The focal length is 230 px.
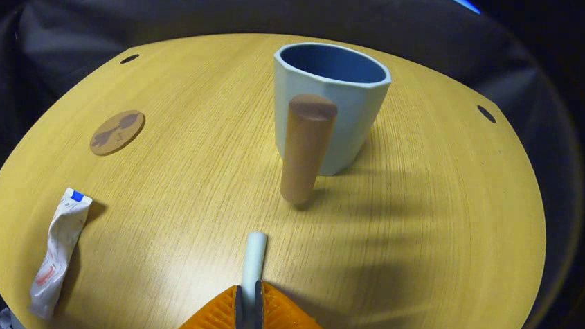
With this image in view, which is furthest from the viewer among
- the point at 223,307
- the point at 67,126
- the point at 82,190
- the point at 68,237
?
the point at 67,126

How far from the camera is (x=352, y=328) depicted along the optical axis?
0.376ft

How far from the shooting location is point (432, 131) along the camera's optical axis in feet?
0.847

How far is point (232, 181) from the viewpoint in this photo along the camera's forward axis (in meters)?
0.185

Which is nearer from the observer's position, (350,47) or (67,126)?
(67,126)

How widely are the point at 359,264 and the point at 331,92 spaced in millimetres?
135

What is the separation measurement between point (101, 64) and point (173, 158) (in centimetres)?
67.5

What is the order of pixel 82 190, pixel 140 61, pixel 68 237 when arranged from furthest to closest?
1. pixel 140 61
2. pixel 82 190
3. pixel 68 237

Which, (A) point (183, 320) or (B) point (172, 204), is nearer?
(A) point (183, 320)

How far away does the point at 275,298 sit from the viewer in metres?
0.106

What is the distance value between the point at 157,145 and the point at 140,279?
0.521 feet

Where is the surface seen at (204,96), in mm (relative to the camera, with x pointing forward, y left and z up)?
(266, 110, 106)

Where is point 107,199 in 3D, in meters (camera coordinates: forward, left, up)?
(0.162, 0.182, -0.033)

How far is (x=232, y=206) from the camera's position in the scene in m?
0.170

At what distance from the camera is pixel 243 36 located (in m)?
0.436

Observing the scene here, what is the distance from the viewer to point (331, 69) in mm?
169

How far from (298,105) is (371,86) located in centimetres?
4.9

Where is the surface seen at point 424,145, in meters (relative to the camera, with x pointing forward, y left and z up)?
(0.238, -0.163, 0.033)

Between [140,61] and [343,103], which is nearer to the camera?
[343,103]

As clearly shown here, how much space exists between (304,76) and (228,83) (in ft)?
0.690

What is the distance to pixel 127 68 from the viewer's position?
0.362 m

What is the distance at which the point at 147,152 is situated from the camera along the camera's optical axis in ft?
0.664

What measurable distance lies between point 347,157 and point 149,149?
19.9cm
